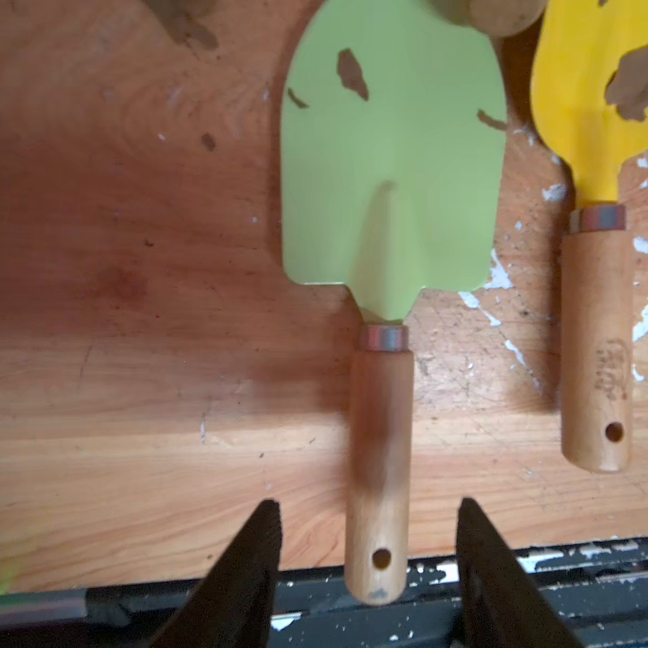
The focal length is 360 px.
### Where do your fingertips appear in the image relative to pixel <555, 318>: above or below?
below

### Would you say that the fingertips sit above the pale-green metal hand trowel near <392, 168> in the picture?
no

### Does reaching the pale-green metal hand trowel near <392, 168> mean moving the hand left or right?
right

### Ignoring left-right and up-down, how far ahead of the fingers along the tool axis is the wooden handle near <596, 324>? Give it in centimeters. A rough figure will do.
approx. 5 centimeters

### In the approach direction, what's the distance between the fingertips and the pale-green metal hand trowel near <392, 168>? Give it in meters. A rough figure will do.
approx. 0.07 meters

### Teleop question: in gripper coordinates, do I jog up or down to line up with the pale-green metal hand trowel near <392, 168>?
up

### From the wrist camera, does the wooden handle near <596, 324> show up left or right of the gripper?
right

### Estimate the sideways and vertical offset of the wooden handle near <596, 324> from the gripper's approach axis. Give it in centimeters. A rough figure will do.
right by 8 centimeters / up by 3 centimeters

